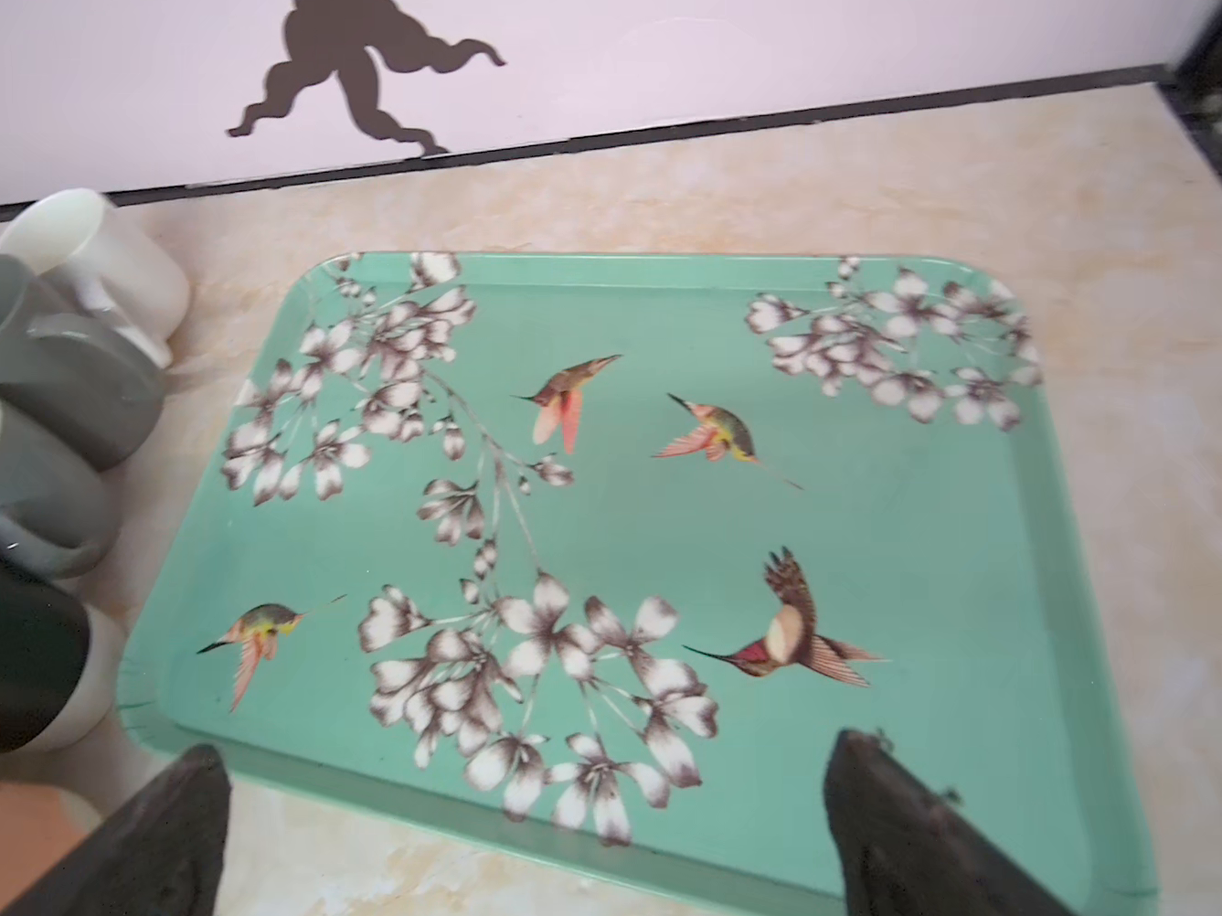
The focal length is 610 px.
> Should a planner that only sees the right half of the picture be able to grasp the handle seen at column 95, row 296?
No
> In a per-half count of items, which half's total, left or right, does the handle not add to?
Right
